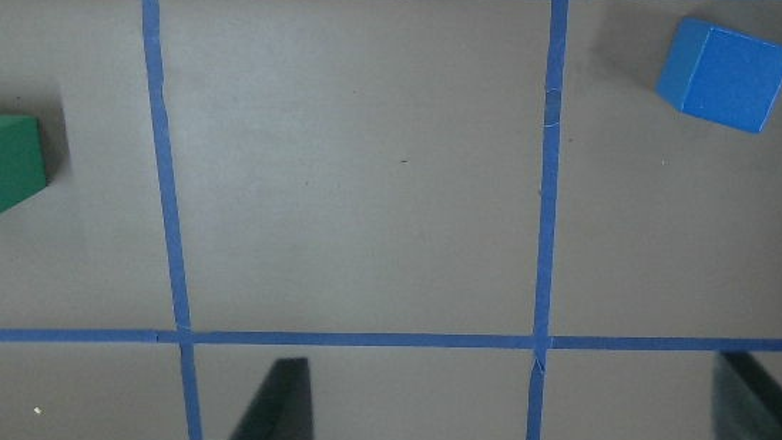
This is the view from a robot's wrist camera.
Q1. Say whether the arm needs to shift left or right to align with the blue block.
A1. right

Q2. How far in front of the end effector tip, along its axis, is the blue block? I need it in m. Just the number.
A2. 0.202

